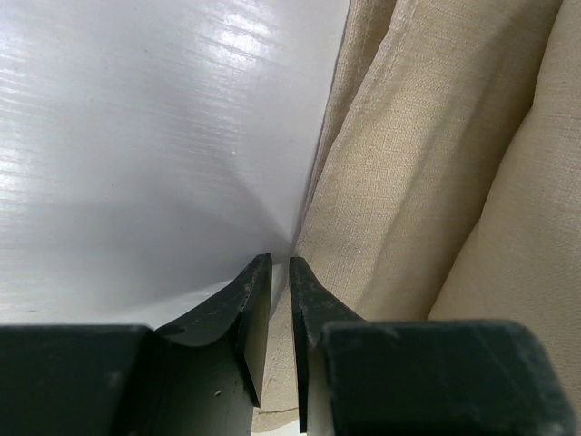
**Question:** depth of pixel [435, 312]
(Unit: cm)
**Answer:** 19.2 cm.

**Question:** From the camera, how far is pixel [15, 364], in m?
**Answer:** 0.032 m.

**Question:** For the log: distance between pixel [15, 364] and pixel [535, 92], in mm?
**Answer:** 184 mm.

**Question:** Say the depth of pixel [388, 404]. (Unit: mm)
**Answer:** 30 mm.

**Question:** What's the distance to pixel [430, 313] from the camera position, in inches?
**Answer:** 7.8 in.

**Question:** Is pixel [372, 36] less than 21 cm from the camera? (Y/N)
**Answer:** Y.

